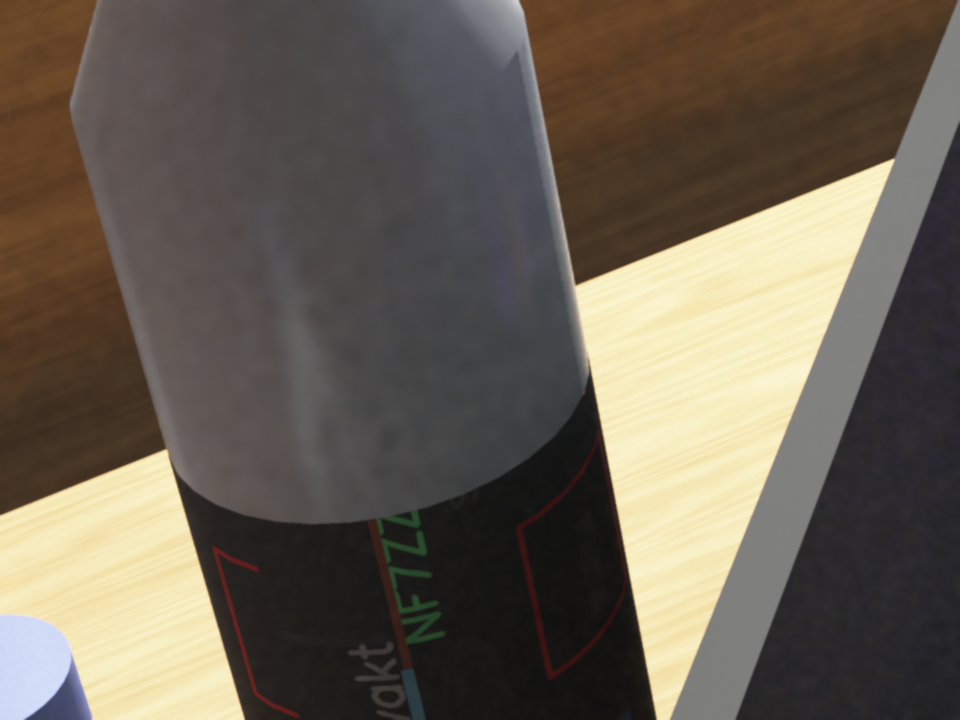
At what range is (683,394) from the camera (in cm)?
84.2

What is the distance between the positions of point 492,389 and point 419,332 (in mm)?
22

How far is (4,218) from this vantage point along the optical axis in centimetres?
87.7

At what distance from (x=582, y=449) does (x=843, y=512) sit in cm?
6.9

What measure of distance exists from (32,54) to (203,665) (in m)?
0.203

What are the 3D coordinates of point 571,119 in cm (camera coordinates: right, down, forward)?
(3.1, -8.0, 94.8)

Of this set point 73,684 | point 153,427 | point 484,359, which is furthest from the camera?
point 153,427

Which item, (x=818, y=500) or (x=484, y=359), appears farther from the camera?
(x=484, y=359)

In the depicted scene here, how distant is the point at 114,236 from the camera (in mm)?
536

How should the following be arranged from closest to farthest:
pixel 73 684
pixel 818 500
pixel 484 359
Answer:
pixel 73 684
pixel 818 500
pixel 484 359

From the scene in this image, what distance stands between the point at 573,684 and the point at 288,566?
6.8cm

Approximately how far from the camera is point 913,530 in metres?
0.573

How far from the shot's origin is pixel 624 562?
0.598 metres

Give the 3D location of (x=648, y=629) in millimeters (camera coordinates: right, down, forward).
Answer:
(45, 71, 752)

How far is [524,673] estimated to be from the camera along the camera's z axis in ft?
1.875

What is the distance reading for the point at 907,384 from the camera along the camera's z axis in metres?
0.564

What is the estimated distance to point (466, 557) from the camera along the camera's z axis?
552mm

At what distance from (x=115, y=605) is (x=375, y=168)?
32.6 cm

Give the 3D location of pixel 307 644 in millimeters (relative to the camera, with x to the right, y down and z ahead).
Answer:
(-34, 57, 565)

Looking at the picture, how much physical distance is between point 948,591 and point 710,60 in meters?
0.385

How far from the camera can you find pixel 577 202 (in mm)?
963

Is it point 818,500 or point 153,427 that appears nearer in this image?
point 818,500
